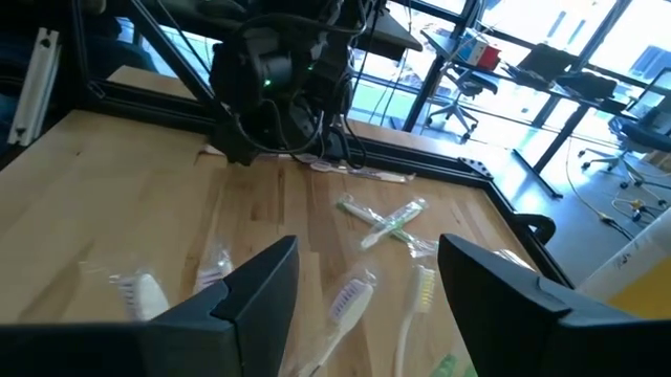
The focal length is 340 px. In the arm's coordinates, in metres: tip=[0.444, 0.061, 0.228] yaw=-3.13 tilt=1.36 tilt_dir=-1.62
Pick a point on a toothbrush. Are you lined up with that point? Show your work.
Toothbrush: pixel (423, 279)
Where the gripper would land if it went straight down: below the picture
Offset right in the picture ≈ 0.064 m
Offset up in the picture ≈ 0.070 m
Picture right, in the arm's axes = (cos(yaw), sin(yaw)) = (cos(-3.13), sin(-3.13)) = (-1.000, -0.012)
Picture up, in the arm's axes = (-sin(yaw), cos(yaw)) = (0.012, -1.000)
Move = offset right × picture right + offset up × picture up = 0.064 × (-1.000, -0.012) + 0.070 × (0.012, -1.000) = (-0.063, -0.071) m
Target = tip + move = (0.444, 0.061) + (-0.063, -0.071) = (0.381, -0.010) m
Distance to move = √((-0.063)² + (-0.071)²) = 0.095 m
Lined up (within 0.02 m)? 0.095 ≥ 0.02, so no
